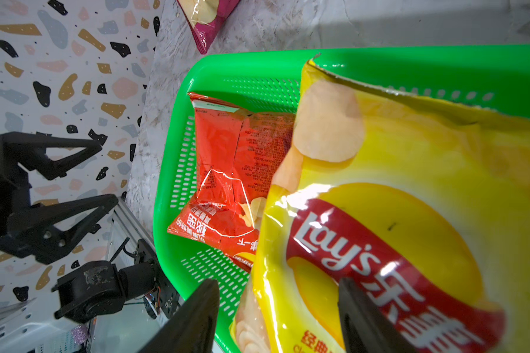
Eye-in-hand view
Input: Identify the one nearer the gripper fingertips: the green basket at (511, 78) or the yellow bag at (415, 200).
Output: The yellow bag
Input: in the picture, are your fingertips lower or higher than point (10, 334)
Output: Higher
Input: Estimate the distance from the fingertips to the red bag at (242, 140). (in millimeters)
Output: 154 mm
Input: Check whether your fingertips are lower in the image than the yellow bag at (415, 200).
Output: Yes
